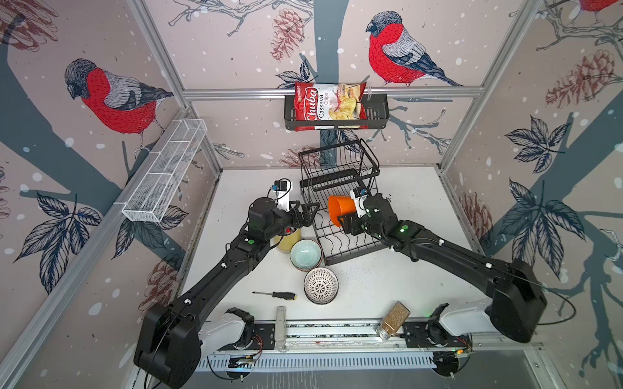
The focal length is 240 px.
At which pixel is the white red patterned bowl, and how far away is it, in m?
(319, 282), 0.817 m
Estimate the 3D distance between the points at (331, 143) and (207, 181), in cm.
65.1
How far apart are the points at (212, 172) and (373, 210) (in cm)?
95.8
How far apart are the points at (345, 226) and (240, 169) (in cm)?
76.3
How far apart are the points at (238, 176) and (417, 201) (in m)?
0.888
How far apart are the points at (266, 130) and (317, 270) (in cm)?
67.8
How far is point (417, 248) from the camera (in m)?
0.570
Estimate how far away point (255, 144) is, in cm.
117.1
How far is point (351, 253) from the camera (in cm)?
90.4
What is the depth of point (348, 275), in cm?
87.7
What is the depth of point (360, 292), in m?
0.840
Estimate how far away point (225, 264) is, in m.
0.521
